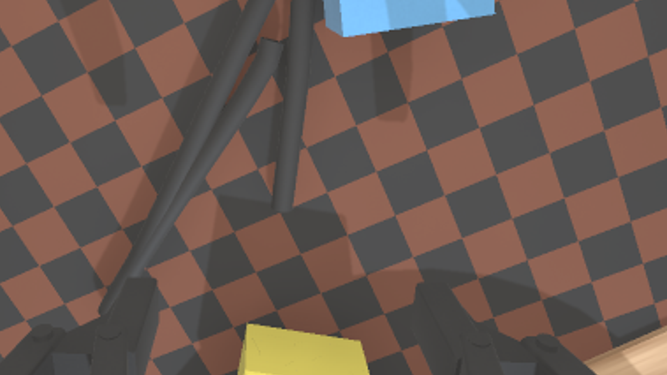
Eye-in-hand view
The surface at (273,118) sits 15 cm from the camera.
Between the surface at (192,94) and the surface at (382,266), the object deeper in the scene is the surface at (382,266).
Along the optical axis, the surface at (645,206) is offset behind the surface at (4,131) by 4 cm.
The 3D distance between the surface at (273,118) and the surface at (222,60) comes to 2 cm.
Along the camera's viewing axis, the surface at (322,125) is 15 cm out.
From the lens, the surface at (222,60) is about 13 cm away.
